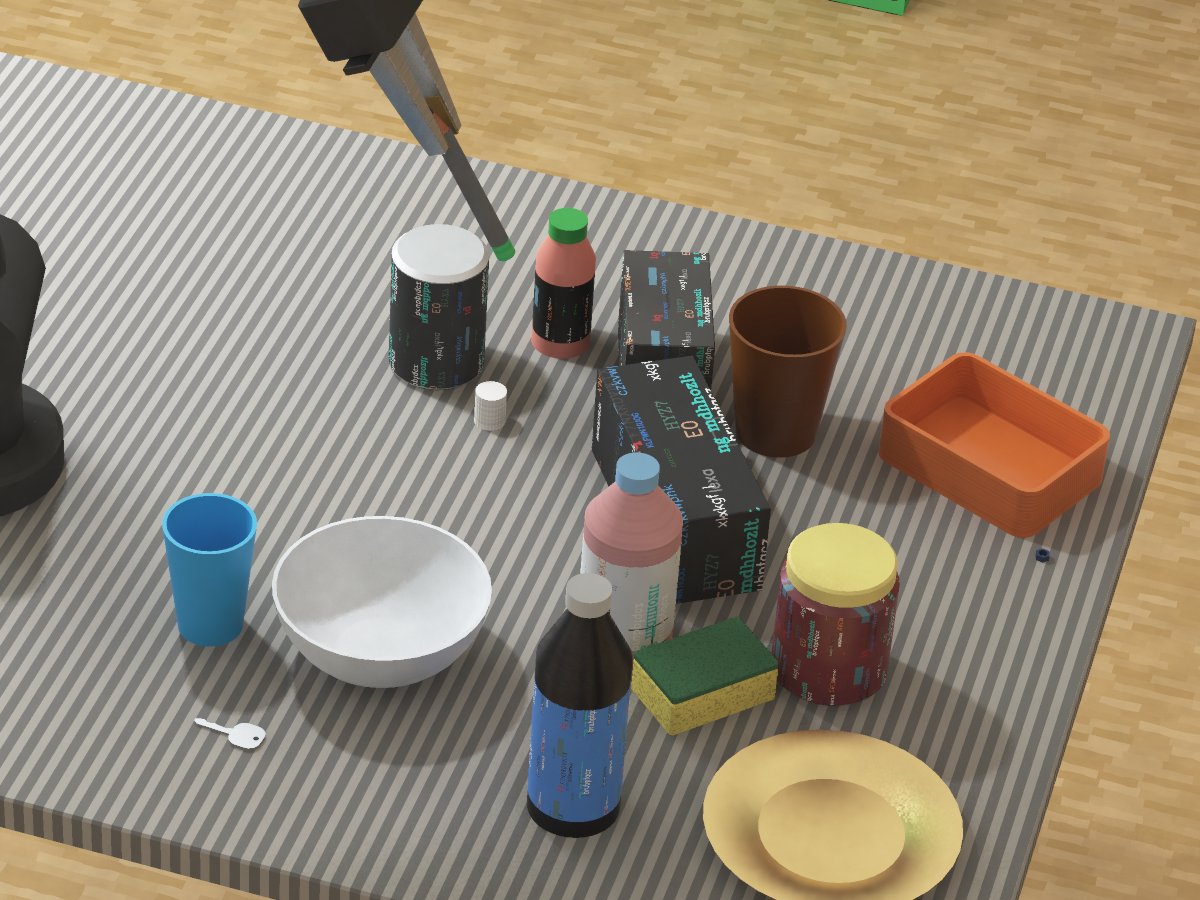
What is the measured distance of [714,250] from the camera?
3191mm

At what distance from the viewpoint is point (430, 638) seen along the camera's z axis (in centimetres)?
279.9

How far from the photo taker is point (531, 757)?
8.675 feet

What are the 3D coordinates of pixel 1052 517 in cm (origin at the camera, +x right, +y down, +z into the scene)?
(33.9, 5.1, 294.4)

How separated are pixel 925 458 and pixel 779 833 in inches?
15.95

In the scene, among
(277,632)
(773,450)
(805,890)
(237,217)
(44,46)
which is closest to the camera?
(805,890)

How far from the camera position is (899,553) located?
9.544 feet

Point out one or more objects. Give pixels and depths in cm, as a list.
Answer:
- marker (475, 195): 275.2 cm
- bottle (579, 715): 258.8 cm

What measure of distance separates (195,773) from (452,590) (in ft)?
0.792

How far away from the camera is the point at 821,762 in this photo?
2717 mm

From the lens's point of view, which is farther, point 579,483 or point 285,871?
point 579,483

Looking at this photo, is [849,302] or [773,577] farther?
[849,302]

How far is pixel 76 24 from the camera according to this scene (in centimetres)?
468.9

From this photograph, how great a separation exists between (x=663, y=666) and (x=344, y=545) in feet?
0.826

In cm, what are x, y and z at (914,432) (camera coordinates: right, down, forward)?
(23.6, -1.3, 295.4)

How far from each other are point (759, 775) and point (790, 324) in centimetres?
43.4

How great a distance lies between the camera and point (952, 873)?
265.3 centimetres

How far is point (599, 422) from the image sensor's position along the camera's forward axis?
2948 millimetres
